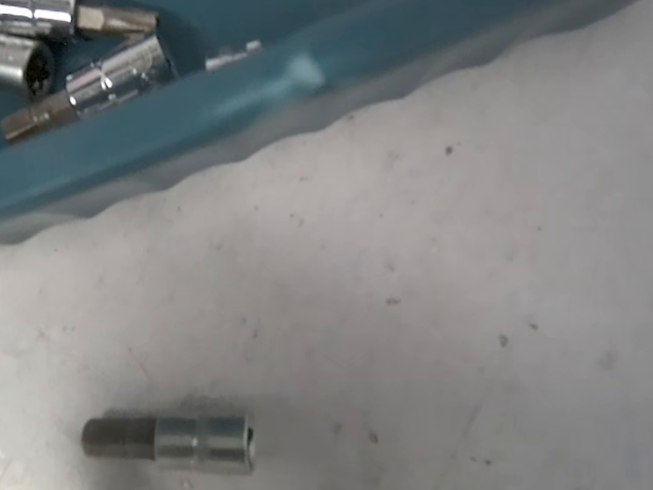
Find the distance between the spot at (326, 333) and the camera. Approximately 119 mm.
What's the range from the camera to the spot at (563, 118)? Approximately 123 mm.
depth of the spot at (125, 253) Approximately 119 mm.
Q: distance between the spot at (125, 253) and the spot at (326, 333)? Approximately 44 mm.
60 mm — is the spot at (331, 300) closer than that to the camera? No.
